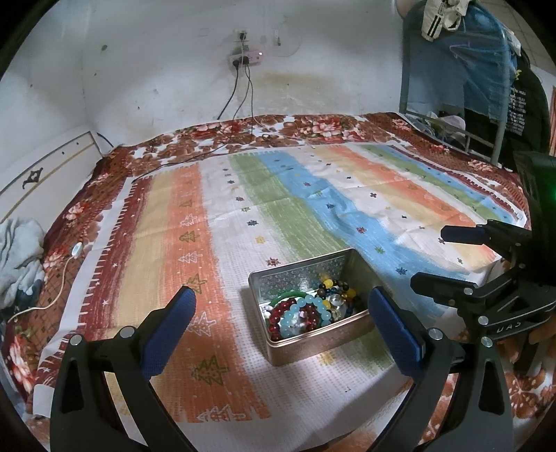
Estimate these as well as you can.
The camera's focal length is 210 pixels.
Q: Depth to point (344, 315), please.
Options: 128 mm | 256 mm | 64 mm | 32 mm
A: 256 mm
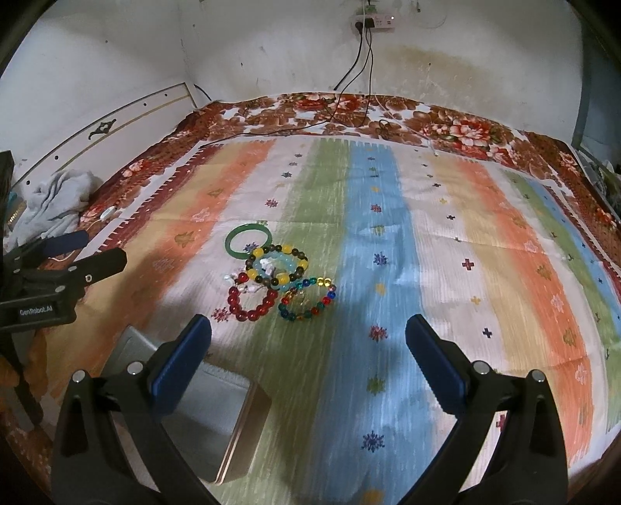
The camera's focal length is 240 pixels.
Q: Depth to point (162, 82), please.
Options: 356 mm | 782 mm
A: 782 mm
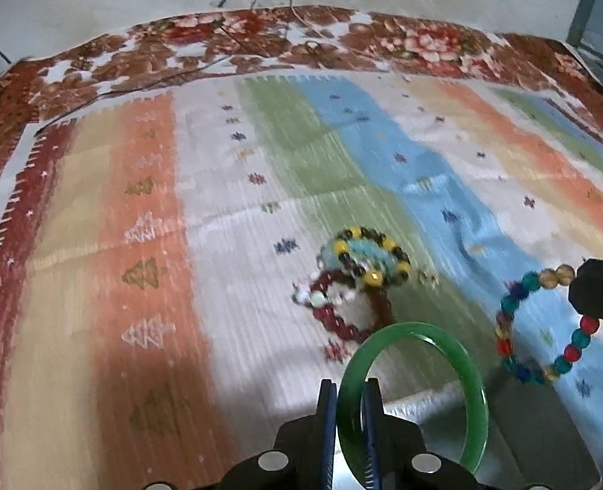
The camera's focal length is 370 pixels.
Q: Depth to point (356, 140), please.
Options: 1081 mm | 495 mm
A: 495 mm
